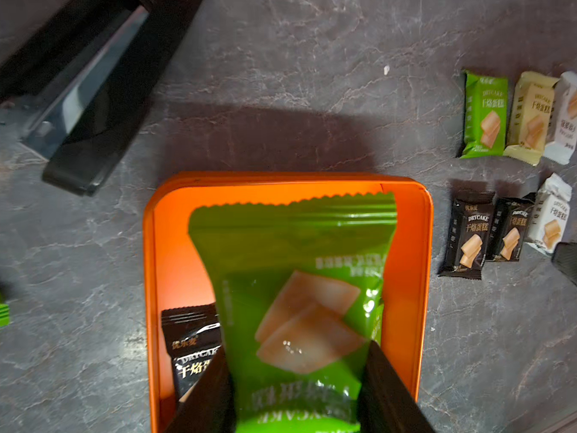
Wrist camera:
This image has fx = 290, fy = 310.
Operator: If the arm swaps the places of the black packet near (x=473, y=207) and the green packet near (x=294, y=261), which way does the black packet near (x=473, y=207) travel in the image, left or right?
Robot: left
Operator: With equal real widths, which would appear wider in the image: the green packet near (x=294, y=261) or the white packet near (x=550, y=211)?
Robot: the green packet
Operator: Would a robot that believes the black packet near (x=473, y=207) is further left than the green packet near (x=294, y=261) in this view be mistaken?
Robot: yes
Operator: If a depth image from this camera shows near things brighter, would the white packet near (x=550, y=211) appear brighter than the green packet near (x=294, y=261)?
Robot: no
